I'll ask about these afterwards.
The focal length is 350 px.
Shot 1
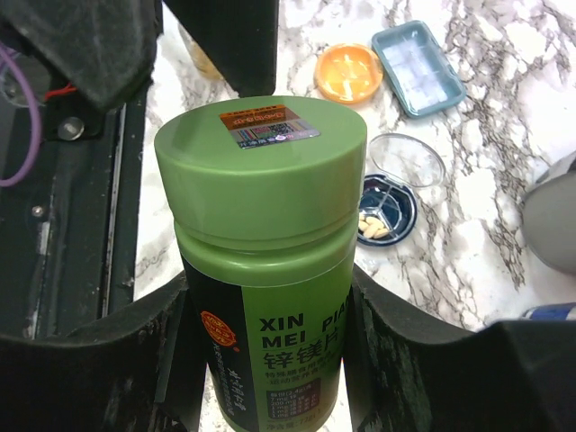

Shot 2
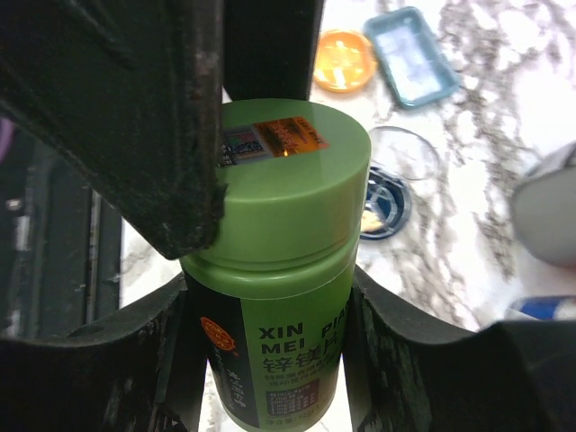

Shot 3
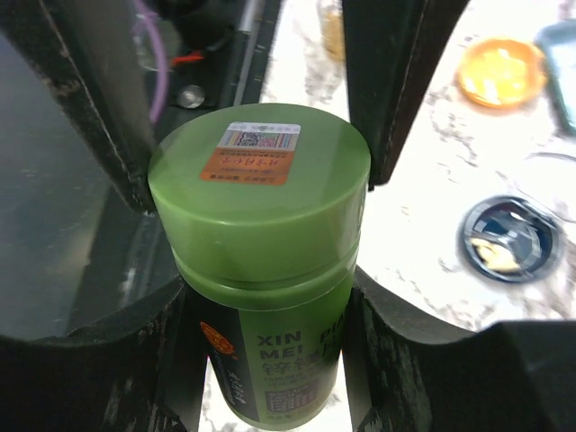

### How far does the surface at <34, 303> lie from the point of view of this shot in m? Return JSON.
{"estimate_m": 0.385}

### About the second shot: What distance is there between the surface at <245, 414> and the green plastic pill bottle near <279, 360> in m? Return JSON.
{"estimate_m": 0.037}

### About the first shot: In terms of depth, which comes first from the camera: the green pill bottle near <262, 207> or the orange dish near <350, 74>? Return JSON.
{"estimate": "green pill bottle"}

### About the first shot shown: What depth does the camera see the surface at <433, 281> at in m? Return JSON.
{"estimate_m": 0.341}

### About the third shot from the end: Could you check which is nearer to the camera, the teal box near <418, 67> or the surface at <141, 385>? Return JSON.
{"estimate": "surface at <141, 385>"}

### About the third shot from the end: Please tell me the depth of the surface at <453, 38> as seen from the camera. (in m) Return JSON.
{"estimate_m": 0.418}

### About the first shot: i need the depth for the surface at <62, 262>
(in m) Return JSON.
{"estimate_m": 0.369}

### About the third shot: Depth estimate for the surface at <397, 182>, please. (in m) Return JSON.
{"estimate_m": 0.339}

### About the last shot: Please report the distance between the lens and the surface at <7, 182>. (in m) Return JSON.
{"estimate_m": 0.442}

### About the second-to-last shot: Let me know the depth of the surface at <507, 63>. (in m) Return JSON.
{"estimate_m": 0.396}

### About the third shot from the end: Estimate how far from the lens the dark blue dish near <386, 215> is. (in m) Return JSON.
{"estimate_m": 0.351}

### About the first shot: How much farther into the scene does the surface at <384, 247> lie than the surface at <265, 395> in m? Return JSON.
{"estimate_m": 0.247}

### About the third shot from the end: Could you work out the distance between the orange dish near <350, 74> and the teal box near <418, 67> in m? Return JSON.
{"estimate_m": 0.078}

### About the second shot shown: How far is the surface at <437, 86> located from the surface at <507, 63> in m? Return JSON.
{"estimate_m": 0.094}

